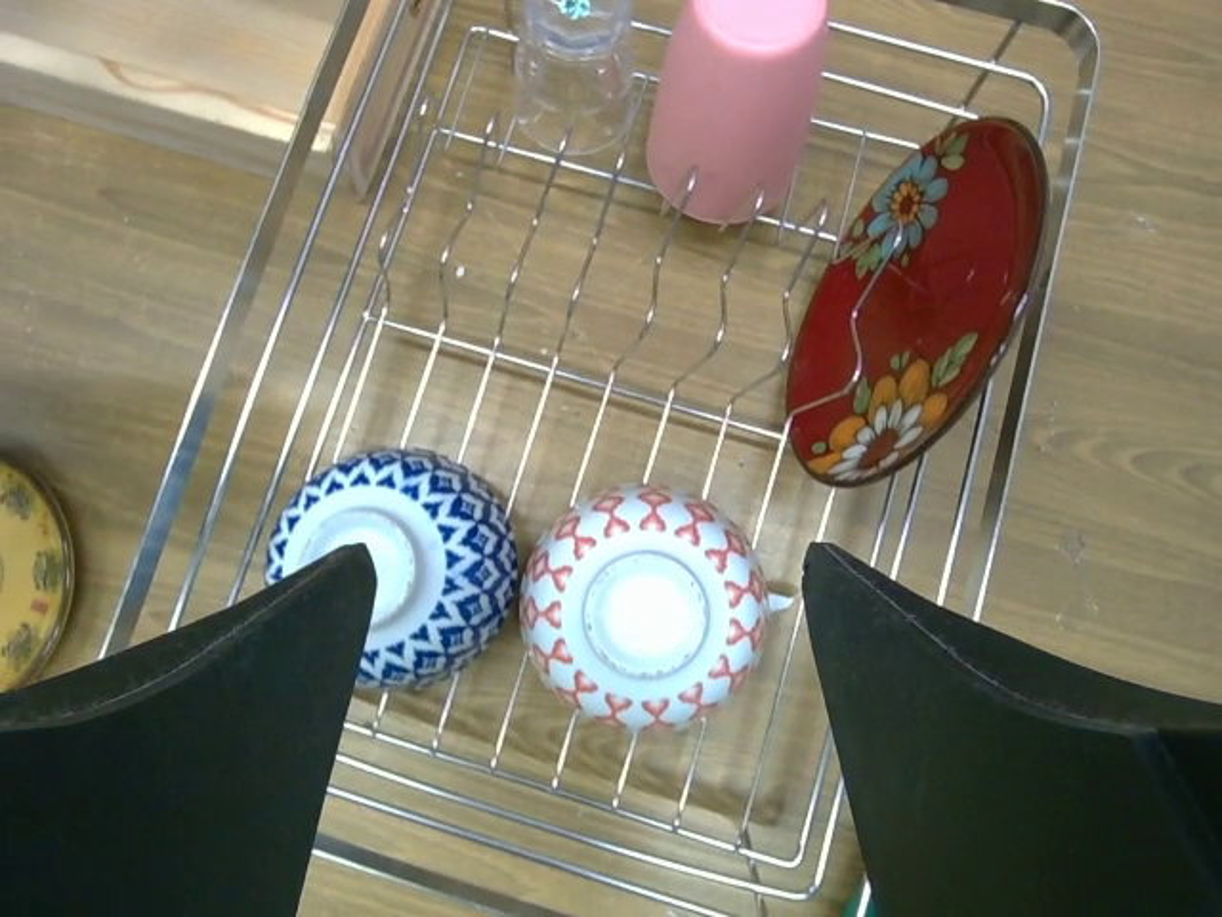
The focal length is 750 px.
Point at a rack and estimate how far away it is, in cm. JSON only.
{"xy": [556, 365], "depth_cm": 40.2}
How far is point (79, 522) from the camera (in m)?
0.39
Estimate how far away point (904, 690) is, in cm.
9.7
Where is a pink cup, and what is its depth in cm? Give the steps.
Position in the image: (736, 98)
Endpoints: (659, 86), (810, 122)
Apparent span = √((810 - 659)² + (122 - 86)²) = 155 px
Real span ≈ 6.7 cm
Distance from the camera = focal length · real span / apparent span = 750 · 6.7 / 155 = 32.4 cm
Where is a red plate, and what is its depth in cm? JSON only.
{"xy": [917, 295], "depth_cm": 32.2}
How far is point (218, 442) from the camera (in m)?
0.40
